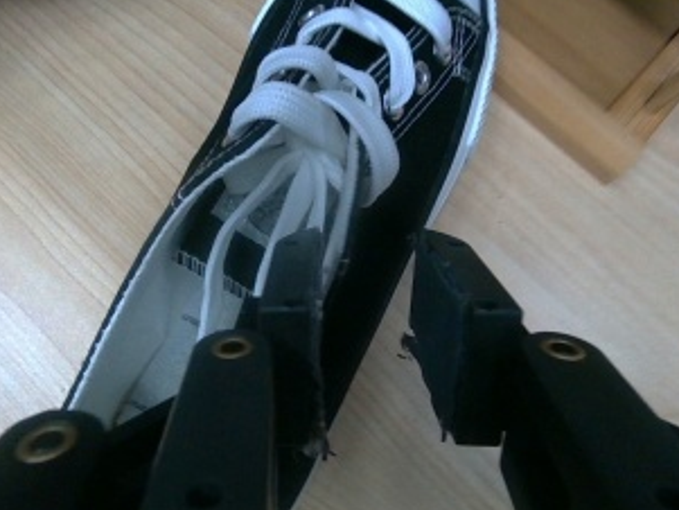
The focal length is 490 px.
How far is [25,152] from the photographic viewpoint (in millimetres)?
182

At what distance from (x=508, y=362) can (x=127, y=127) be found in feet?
0.561

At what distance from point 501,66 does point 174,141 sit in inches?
5.52

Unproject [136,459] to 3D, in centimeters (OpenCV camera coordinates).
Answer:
(-2.7, 2.7, 6.3)

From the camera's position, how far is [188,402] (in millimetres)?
60

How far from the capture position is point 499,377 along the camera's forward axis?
0.254ft

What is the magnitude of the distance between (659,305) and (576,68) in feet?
0.350

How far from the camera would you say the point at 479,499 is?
17.0 centimetres

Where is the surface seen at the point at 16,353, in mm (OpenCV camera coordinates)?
(-110, 33, 162)

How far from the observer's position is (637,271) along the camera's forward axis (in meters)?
0.201

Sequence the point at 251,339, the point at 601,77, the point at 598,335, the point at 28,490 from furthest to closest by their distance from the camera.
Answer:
the point at 601,77, the point at 598,335, the point at 251,339, the point at 28,490

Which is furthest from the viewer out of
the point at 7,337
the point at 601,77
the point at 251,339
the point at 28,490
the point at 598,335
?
the point at 601,77

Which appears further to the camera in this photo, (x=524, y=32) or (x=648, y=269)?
(x=524, y=32)

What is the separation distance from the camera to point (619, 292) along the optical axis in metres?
0.197

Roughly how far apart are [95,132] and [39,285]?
0.206 ft

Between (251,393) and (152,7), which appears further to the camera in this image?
(152,7)

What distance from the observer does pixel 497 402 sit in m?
0.079

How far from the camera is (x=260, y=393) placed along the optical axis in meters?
0.062

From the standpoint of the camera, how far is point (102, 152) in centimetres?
18.5

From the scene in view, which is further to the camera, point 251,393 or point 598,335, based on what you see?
point 598,335

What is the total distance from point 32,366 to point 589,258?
0.211 m

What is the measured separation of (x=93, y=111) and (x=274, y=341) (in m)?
0.160

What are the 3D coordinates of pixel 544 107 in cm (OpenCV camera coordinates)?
(8.6, -6.2, 20.8)
